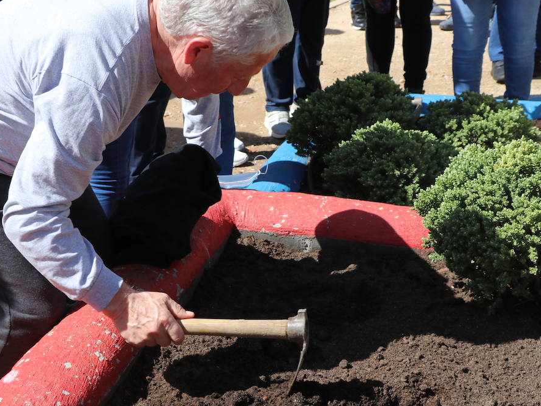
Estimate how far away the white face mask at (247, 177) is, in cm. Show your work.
Edge pixels: (219, 184), (267, 159)
True span ≈ 28.7 cm
Apparent span = √((267 − 219)² + (184 − 159)²) = 54 px
Focal length ≈ 740 px
Depth = focal length × true span / apparent span = 740 × 28.7 / 54 = 393.3 cm
